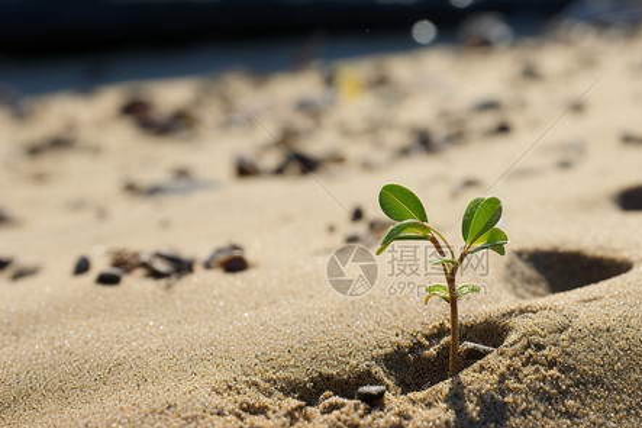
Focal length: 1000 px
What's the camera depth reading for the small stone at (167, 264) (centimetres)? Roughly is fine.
52
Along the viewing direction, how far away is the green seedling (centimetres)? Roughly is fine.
40
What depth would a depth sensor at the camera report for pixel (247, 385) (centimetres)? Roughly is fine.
42
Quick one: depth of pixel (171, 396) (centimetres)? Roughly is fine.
41
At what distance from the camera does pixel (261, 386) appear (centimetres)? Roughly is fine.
42
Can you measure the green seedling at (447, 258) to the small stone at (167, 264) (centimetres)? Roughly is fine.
19
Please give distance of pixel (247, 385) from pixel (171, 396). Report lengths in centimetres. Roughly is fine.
3
